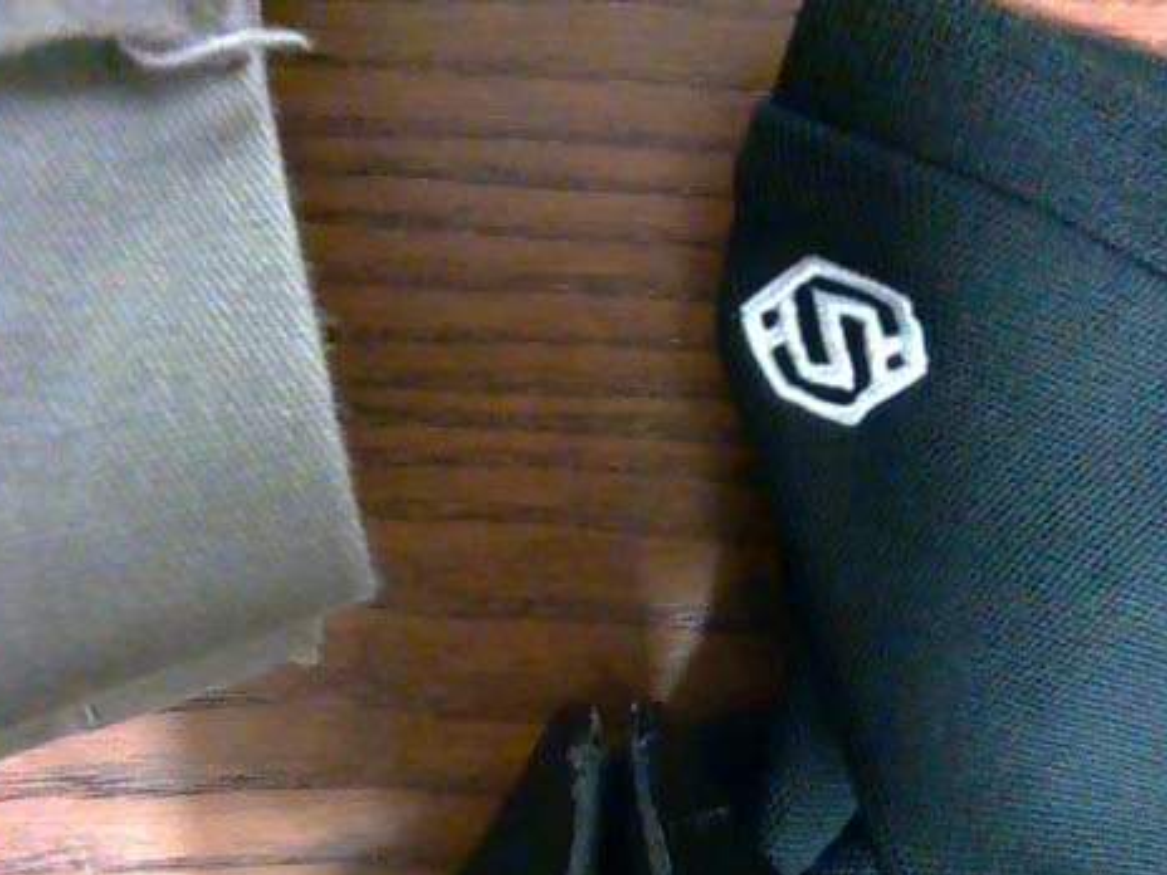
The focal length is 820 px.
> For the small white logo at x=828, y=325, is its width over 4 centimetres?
no
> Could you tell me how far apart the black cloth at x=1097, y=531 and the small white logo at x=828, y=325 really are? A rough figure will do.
3 centimetres
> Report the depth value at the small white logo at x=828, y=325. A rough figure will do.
9 centimetres
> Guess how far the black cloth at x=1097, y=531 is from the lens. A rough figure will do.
8 centimetres
